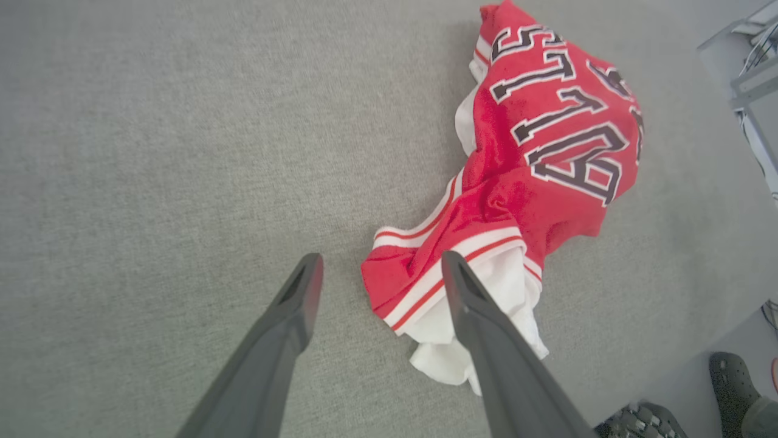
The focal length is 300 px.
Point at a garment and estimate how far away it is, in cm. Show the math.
Location: (546, 152)
Endpoints: (426, 375), (579, 48)
Size in pixels = √((579 − 426)² + (375 − 48)²) = 361 px
Physical size ≈ 25.1 cm
Distance from the camera = focal length × physical size ÷ size in pixels = 300 × 25.1 ÷ 361 = 20.9 cm
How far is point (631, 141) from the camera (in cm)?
19.1
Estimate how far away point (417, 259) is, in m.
0.17
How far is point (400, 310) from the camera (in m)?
0.17
